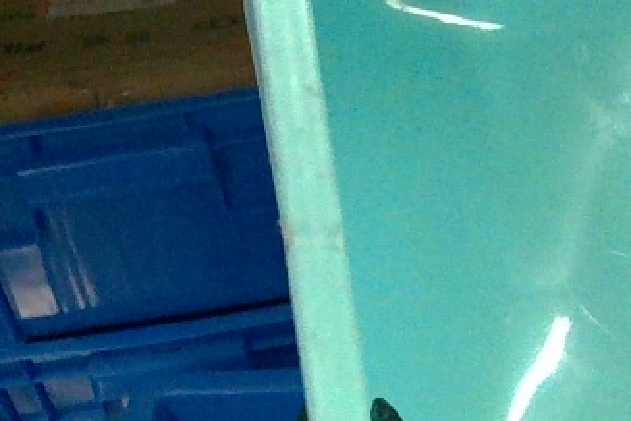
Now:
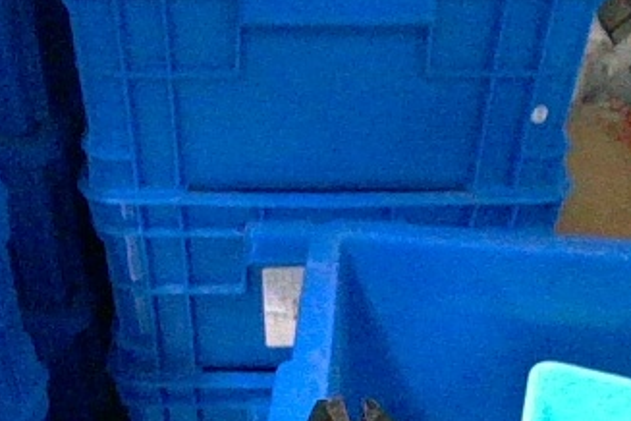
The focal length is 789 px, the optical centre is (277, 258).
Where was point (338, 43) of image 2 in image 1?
[132, 201]
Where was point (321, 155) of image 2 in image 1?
[145, 295]
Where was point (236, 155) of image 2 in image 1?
[63, 307]
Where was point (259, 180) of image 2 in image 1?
[92, 324]
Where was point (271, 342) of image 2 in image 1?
out of view
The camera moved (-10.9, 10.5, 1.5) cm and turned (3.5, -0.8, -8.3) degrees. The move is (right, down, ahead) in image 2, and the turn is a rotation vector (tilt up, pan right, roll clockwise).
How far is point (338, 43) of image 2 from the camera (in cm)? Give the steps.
Match in image 1: (132, 201)
Lens distortion: small
Without the rotation = (132, 201) rotated by (-3.5, 0.8, 8.3) degrees = (150, 230)
Shift in x = 150 − 338 = -188 px
Pixels from centre = 150 − 277 = -127 px
Depth = (focal length × move right − pixels from centre × move ahead) ÷ shift = (789 × (-10.9) − (-127) × 1.5) ÷ (-188) = (-8600.1 − (-190.5)) ÷ (-188) = -8409.6 ÷ (-188) = 44.7 cm
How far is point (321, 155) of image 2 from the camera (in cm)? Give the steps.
Match in image 1: (145, 295)
Lens distortion: small
Without the rotation = (145, 295) rotated by (-3.5, 0.8, 8.3) degrees = (148, 324)
Shift in x = 148 − 321 = -173 px
Pixels from centre = 148 − 277 = -129 px
Depth = (focal length × move right − pixels from centre × move ahead) ÷ shift = (789 × (-10.9) − (-129) × 1.5) ÷ (-173) = (-8600.1 − (-193.5)) ÷ (-173) = -8406.6 ÷ (-173) = 48.6 cm
